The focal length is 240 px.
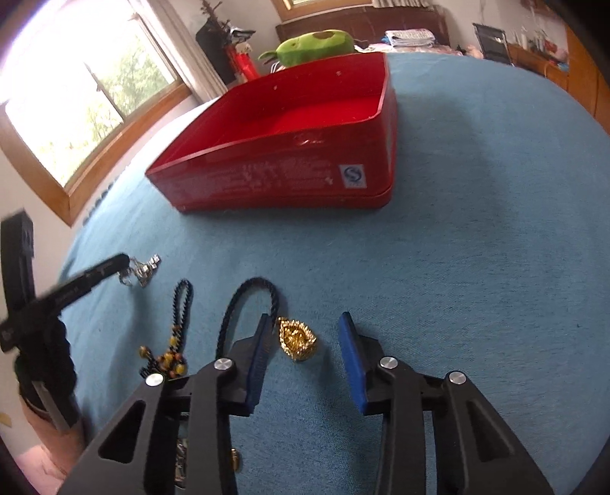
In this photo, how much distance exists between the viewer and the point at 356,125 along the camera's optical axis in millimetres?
106

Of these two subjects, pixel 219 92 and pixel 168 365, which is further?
pixel 219 92

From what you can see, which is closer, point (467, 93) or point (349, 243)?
point (349, 243)

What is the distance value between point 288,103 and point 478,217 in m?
0.313

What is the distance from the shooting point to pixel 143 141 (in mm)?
1205

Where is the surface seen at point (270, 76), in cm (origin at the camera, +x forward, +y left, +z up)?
(27.0, 5.1, 27.4)

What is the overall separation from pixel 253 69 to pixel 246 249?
2413 millimetres

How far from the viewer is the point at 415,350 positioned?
0.104 meters

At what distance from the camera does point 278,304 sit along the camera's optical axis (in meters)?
0.144

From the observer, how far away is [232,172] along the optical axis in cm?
16.5

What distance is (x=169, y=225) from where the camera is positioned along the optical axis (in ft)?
0.803

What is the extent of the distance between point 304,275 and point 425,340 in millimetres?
83

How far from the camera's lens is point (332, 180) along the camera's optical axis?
0.480 ft

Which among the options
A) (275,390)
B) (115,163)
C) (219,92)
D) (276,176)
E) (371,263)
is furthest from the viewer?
(219,92)

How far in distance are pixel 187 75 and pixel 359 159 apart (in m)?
2.119

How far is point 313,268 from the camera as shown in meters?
0.150

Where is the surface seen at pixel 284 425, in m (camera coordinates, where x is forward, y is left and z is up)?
(0.105, 0.011, -0.092)

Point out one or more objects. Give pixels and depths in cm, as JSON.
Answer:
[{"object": "stiff gold pendant", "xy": [297, 339], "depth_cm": 12.5}]
